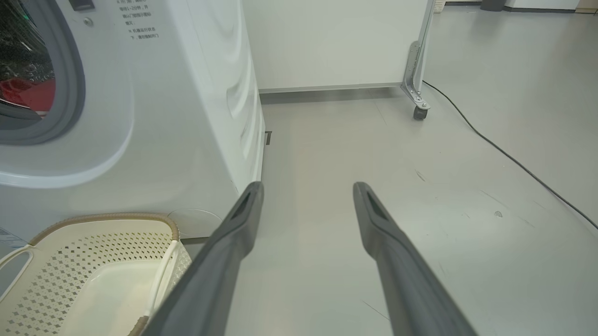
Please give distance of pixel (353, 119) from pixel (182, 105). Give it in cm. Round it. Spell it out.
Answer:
Seventy centimetres
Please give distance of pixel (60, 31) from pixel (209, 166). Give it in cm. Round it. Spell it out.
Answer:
Twenty-two centimetres
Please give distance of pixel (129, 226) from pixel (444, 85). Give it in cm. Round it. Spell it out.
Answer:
One hundred twenty-eight centimetres
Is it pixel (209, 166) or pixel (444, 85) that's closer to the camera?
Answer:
Pixel (209, 166)
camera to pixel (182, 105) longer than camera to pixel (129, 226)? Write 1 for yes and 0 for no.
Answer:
0
